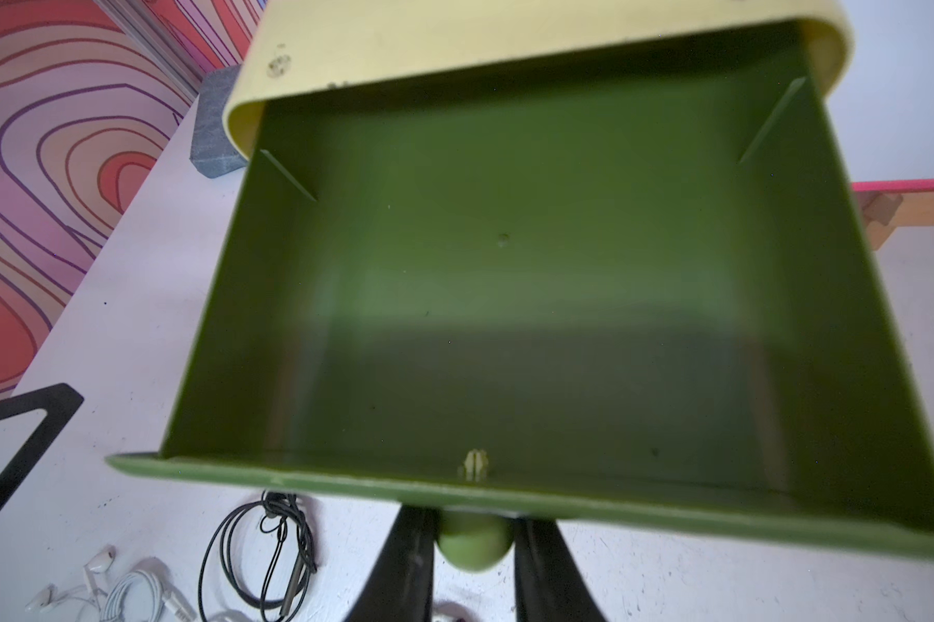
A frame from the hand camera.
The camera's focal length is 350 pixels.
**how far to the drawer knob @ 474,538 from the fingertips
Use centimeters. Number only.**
1.2

